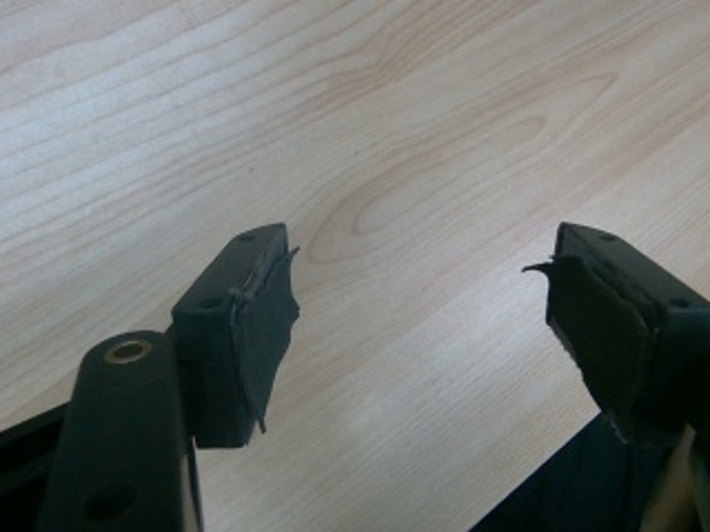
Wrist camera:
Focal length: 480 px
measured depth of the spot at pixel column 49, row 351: 17.3 centimeters
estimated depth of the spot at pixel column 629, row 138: 22.6 centimeters
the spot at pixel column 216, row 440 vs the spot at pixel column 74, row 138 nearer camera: The spot at pixel column 216, row 440
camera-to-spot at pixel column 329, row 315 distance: 19.2 centimeters
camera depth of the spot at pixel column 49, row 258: 17.5 centimeters
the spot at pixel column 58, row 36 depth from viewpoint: 18.1 centimeters
